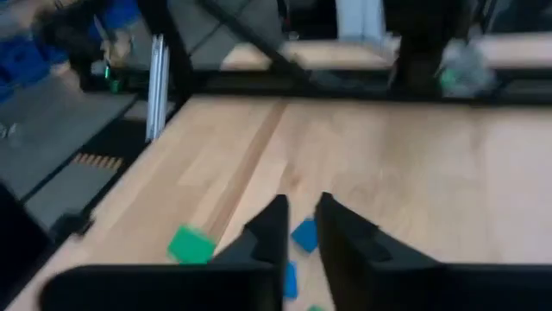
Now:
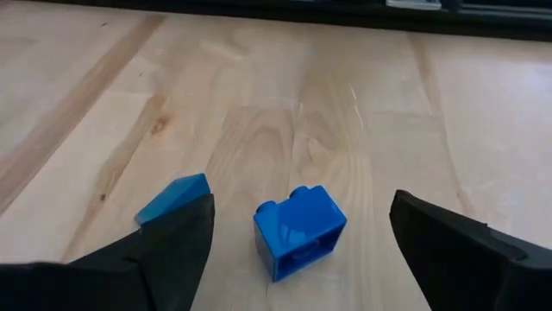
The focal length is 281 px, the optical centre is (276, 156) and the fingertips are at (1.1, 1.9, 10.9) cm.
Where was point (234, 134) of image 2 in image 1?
[338, 191]
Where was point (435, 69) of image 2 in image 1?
[486, 139]
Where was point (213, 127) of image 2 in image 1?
[325, 185]
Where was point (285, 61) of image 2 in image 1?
[370, 136]
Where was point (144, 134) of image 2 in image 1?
[286, 189]
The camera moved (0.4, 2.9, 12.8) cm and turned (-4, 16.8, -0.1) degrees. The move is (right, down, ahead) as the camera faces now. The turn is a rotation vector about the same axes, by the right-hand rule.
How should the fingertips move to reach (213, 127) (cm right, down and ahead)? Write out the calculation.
In image 1: (325, 185)
Lens distortion: small
Corrected for the turn = (325, 185) rotated by (4, -16.8, 0.1) degrees = (242, 165)
Parallax in y = 165 - 127 = 38 px
Pixels from centre = 165 - 156 = 9 px
Depth = (focal length * move down - pixels from centre * move ahead) / parallax = (281 * 2.9 - 9 * 12.8) / 38 = (814.9 - 115.2) / 38 = 699.7 / 38 = 18.4 cm
Right of the camera = (x - centre x) * depth / focal length = (213 - 276) * 18.4 / 281 = -4.1 cm
Down from the camera = (y - centre y) * depth / focal length = (127 - 156) * 18.4 / 281 = -1.9 cm
Offset = (right, down, depth) - fingertips = (-4.1, -1.9, 18.4) - (1.1, 1.9, 10.9) = (-5.2, -3.8, 7.5) cm
Between the fingers? no
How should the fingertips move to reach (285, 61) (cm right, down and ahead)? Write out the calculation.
In image 1: (370, 136)
Lens distortion: small
Corrected for the turn = (370, 136) rotated by (4, -16.8, 0.1) degrees = (285, 118)
Parallax in y = 118 - 61 = 57 px
Pixels from centre = 118 - 156 = -38 px
Depth = (focal length * move down - pixels from centre * move ahead) / parallax = (281 * 2.9 - (-38) * 12.8) / 57 = (814.9 - (-486.4)) / 57 = 1301.3 / 57 = 22.8 cm
Right of the camera = (x - centre x) * depth / focal length = (285 - 276) * 22.8 / 281 = 0.7 cm
Down from the camera = (y - centre y) * depth / focal length = (61 - 156) * 22.8 / 281 = -7.7 cm
Offset = (right, down, depth) - fingertips = (0.7, -7.7, 22.8) - (1.1, 1.9, 10.9) = (-0.4, -9.6, 11.9) cm
Between the fingers? no
